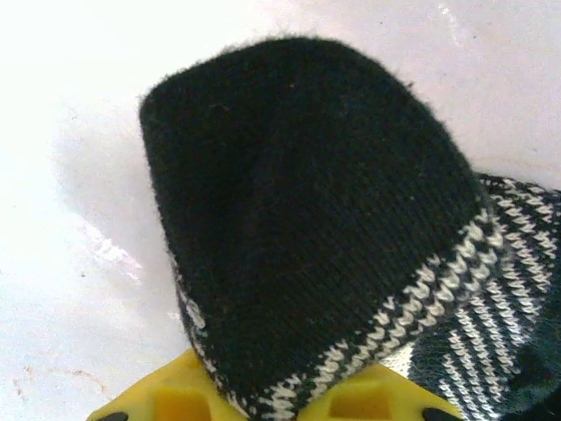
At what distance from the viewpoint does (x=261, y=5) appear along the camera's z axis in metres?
0.079

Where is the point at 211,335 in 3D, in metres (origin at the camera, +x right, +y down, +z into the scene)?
(-0.011, 0.020, 0.062)

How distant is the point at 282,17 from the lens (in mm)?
80

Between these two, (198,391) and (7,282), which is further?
(7,282)

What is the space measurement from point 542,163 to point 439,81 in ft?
0.109

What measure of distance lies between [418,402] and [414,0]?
7.7 centimetres

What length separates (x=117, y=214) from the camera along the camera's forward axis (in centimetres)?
8.9

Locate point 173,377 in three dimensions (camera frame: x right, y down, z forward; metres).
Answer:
(-0.020, 0.032, 0.074)

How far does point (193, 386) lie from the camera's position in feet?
0.232

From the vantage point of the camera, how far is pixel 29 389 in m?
0.100

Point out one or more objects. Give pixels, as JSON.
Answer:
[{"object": "black-and-grey striped sock", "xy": [317, 211]}]

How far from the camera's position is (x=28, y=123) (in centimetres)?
8.2

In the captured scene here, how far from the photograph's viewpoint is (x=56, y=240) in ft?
0.292

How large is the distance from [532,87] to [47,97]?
0.344 ft

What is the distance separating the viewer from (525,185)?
9.8 centimetres

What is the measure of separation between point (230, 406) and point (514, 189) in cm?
8.3

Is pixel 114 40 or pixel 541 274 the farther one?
pixel 541 274
